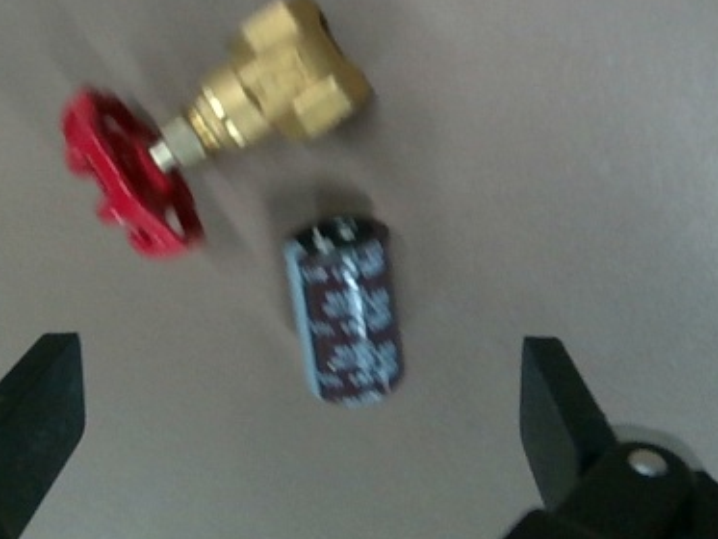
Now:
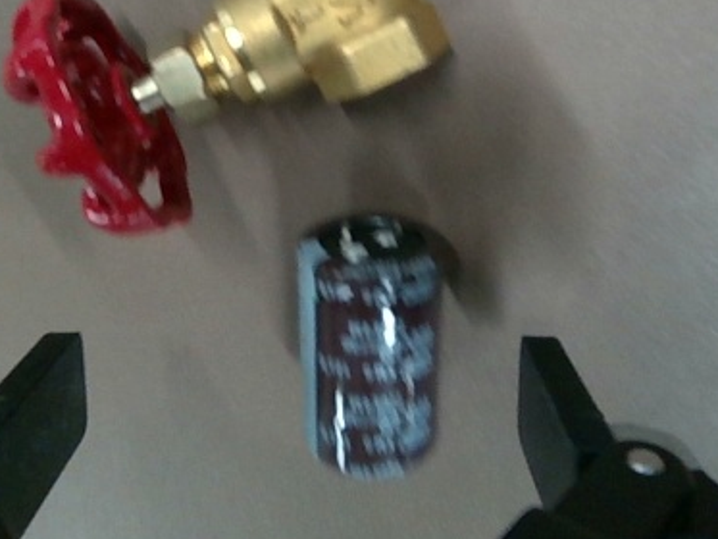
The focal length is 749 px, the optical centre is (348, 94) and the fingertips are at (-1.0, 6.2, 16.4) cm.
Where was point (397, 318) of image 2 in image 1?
[360, 287]
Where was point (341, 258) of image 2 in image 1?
[315, 250]
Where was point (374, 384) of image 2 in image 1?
[351, 336]
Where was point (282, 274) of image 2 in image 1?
[273, 267]
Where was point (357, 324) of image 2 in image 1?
[332, 295]
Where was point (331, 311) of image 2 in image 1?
[313, 289]
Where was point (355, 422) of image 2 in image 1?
[342, 365]
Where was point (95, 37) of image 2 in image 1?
[117, 119]
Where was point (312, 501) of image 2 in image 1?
[316, 429]
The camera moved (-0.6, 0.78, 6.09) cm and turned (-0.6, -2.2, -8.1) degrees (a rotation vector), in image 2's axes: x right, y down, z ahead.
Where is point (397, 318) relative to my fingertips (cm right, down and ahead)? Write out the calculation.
In image 1: (360, 287)
Lens distortion: small
Without the rotation = (360, 287) rotated by (0.6, 2.2, 8.1) degrees = (362, 281)
Parallax in y = 281 - 318 = -37 px
Pixels from centre = 281 - 94 = 187 px
Depth = (focal length × move down - pixels from centre × move ahead) / parallax = (749 × 0.78 - 187 × 6.09) / (-37) = (584.22 - 1138.83) / (-37) = -554.61 / (-37) = 15.0 cm
Right of the camera = (x - centre x) × depth / focal length = (397 - 348) × 15.0 / 749 = 1.0 cm
Down from the camera = (y - centre y) × depth / focal length = (318 - 94) × 15.0 / 749 = 4.5 cm
From the fingertips = (right, down, depth) - fingertips = (1.0, 4.5, 15.0) - (-1.0, 6.2, 16.4) = (2.0, -1.7, -1.4) cm
Between the fingers? no
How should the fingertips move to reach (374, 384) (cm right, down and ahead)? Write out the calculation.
In image 1: (351, 336)
Lens distortion: small
Without the rotation = (351, 336) rotated by (0.6, 2.2, 8.1) degrees = (346, 327)
Parallax in y = 327 - 384 = -57 px
Pixels from centre = 327 - 94 = 233 px
Depth = (focal length × move down - pixels from centre × move ahead) / parallax = (749 × 0.78 - 233 × 6.09) / (-57) = (584.22 - 1418.97) / (-57) = -834.75 / (-57) = 14.6 cm
Right of the camera = (x - centre x) × depth / focal length = (374 - 348) × 14.6 / 749 = 0.5 cm
Down from the camera = (y - centre y) × depth / focal length = (384 - 94) × 14.6 / 749 = 5.7 cm
From the fingertips = (right, down, depth) - fingertips = (0.5, 5.7, 14.6) - (-1.0, 6.2, 16.4) = (1.5, -0.5, -1.8) cm
Between the fingers? yes
